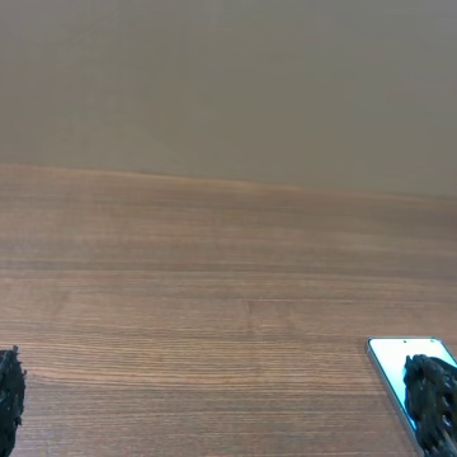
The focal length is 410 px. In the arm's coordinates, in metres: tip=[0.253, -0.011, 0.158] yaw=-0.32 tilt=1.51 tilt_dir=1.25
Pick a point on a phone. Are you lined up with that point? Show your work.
Phone: at (390, 349)
Spot straight below the gripper: below the picture
Gap right in the picture ≈ 0.161 m
Gap up in the picture ≈ 0.185 m
Picture right, in the arm's axes = (cos(yaw), sin(yaw)) = (cos(-0.32), sin(-0.32)) = (0.949, -0.315)
Picture up, in the arm's axes = (-sin(yaw), cos(yaw)) = (0.315, 0.949)
Move = gap right * picture right + gap up * picture up = 0.161 * (0.949, -0.315) + 0.185 * (0.315, 0.949) = (0.211, 0.125) m
Target = tip + move = (0.253, -0.011) + (0.211, 0.125) = (0.464, 0.114) m
Distance to move = sqrt(0.211^2 + 0.125^2) = 0.245 m
Lined up (within 0.02 m)? 0.245 >= 0.02, so no
